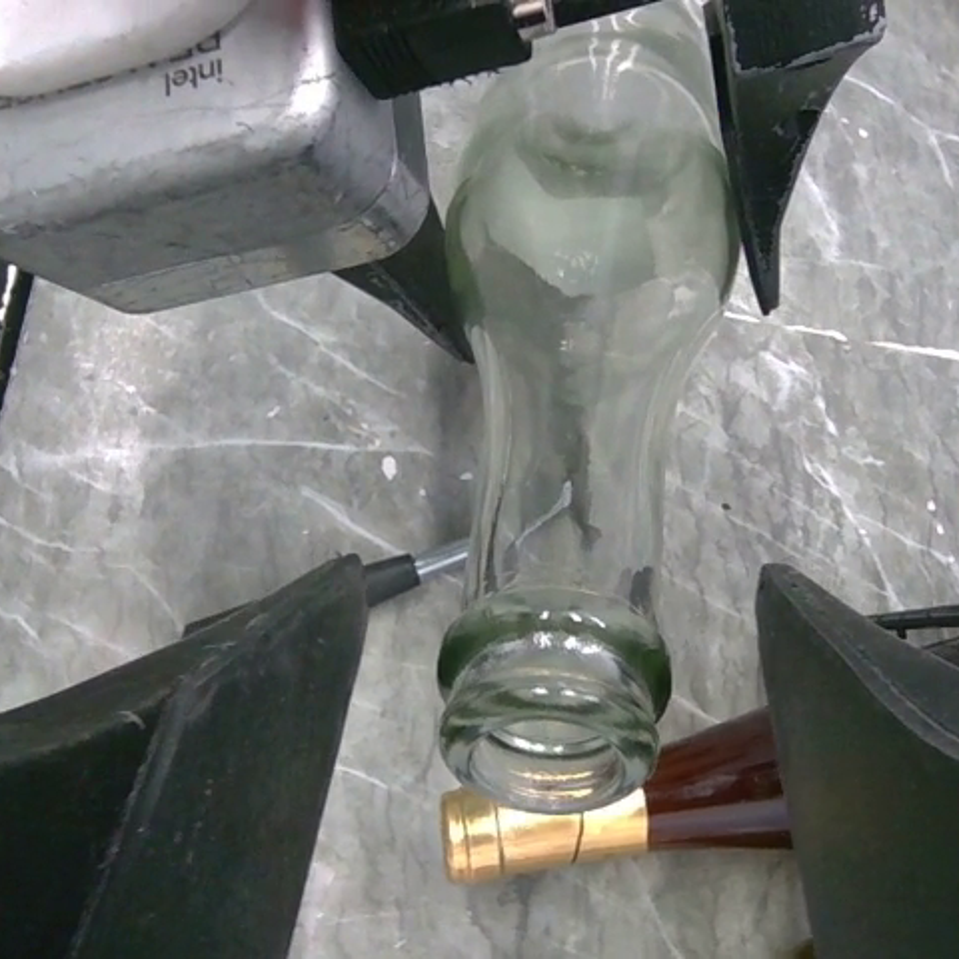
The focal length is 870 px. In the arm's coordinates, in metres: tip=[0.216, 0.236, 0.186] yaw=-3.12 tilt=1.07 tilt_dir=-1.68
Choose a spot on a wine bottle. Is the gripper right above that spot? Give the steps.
Wine bottle: at (706, 804)
Where the gripper would land: (467, 615)
Error right in the picture ≈ 0.072 m
Error up in the picture ≈ -0.061 m
Picture right, in the arm's axes = (cos(yaw), sin(yaw)) = (cos(-3.12), sin(-3.12)) = (-1.000, -0.022)
Picture up, in the arm's axes = (-sin(yaw), cos(yaw)) = (0.022, -1.000)
Move = error right × picture right + error up × picture up = 0.072 × (-1.000, -0.022) + (-0.061) × (0.022, -1.000) = (-0.073, 0.059) m
Target = tip + move = (0.216, 0.236) + (-0.073, 0.059) = (0.143, 0.295) m
Distance to move = √((-0.073)² + 0.059²) = 0.094 m
Lined up (within 0.02 m)? 0.094 ≥ 0.02, so no
